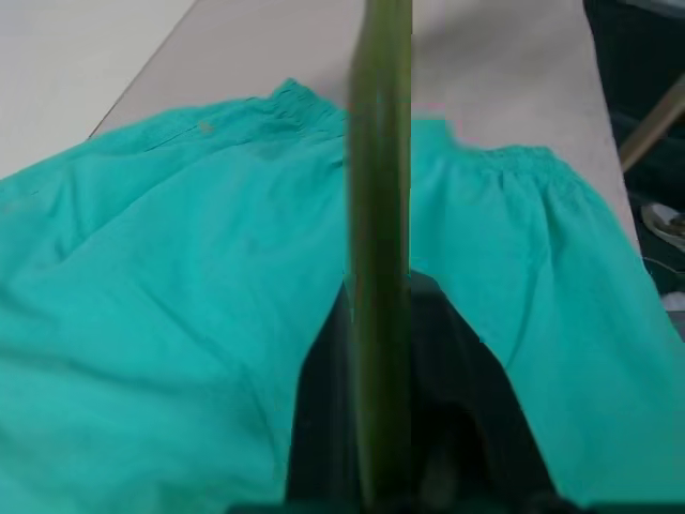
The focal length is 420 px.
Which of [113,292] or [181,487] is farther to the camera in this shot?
[113,292]

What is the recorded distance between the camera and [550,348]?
21.2cm

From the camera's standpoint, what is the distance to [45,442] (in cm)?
17.5

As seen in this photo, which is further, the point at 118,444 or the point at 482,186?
the point at 482,186

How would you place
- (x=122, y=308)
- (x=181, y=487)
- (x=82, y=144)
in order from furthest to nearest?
(x=82, y=144) → (x=122, y=308) → (x=181, y=487)

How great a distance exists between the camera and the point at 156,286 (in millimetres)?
213

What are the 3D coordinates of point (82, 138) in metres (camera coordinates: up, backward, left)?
(0.083, -0.279, 0.173)

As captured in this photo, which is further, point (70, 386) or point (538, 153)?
point (538, 153)

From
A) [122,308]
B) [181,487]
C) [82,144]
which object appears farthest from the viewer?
[82,144]

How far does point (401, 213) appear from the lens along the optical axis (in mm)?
67

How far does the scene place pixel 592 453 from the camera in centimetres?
18.8

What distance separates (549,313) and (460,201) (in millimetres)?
76

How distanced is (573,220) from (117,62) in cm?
34.7

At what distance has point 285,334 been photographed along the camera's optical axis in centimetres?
20.3

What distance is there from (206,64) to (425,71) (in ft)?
0.587

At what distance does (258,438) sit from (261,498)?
0.023 meters

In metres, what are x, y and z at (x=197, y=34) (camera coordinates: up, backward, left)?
(0.193, -0.352, 0.121)

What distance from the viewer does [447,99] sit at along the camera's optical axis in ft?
1.071

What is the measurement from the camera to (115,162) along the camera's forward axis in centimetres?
25.5

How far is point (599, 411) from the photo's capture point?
0.197 meters

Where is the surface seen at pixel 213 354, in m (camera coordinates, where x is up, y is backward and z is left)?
(-0.045, -0.200, 0.060)

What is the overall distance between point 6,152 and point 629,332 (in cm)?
38.2

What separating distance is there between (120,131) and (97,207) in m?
0.065
